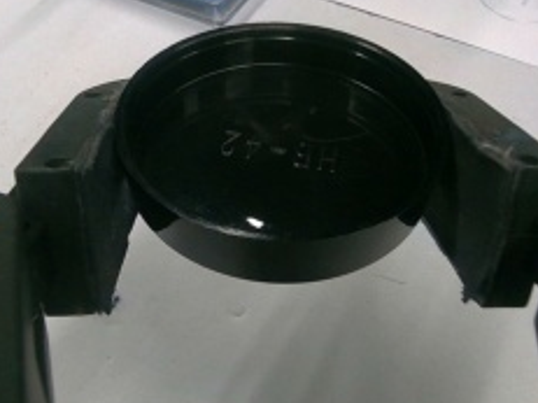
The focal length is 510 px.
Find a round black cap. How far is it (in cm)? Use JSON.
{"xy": [278, 164], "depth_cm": 10.2}
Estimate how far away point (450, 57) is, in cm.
18.5
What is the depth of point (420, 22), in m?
0.197
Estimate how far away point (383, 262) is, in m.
0.144
